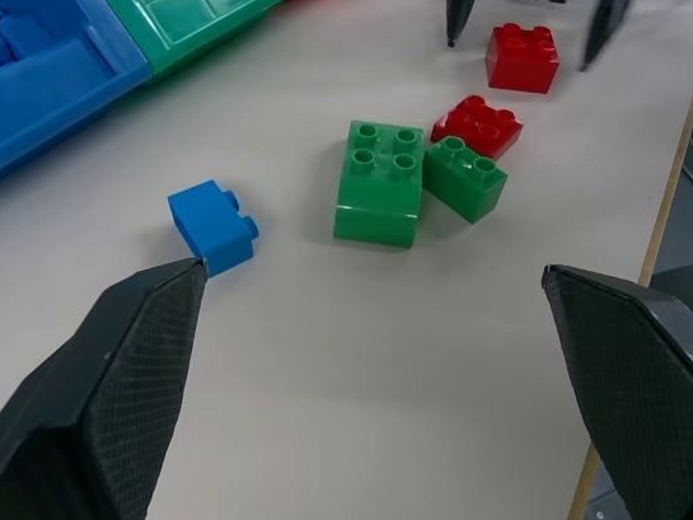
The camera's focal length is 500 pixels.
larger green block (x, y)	(379, 182)
